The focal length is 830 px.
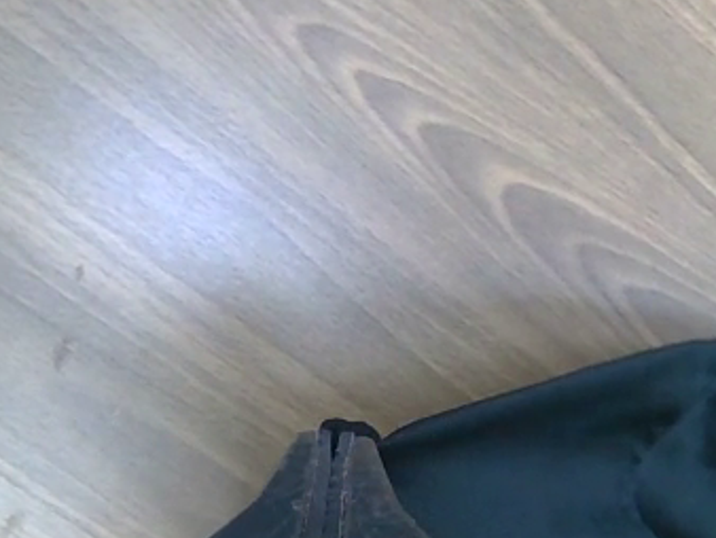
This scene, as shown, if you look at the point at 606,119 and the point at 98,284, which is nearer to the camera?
the point at 98,284

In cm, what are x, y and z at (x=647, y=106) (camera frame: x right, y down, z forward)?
(10.2, -5.6, 29.8)

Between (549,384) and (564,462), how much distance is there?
2.9cm

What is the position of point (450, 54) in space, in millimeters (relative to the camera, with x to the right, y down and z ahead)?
(31, -71, 287)

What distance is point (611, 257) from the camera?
0.293 meters

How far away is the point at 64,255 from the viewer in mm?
265

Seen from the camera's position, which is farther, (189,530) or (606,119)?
(606,119)

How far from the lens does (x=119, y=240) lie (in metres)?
0.268

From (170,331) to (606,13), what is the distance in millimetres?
185

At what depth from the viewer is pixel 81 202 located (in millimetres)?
266

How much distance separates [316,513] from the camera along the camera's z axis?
0.334 ft

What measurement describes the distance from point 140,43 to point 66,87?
0.027 metres

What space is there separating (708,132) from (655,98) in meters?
0.024

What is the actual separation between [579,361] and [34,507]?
0.190 metres

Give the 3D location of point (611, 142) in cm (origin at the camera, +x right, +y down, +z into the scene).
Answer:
(8.9, -4.3, 29.5)

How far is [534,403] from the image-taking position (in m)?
0.276

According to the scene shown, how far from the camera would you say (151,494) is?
10.44 inches

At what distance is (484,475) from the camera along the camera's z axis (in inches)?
10.92

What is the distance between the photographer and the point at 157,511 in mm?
265

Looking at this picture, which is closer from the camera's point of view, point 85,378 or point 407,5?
point 85,378

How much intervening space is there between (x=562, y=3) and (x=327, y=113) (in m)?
0.091
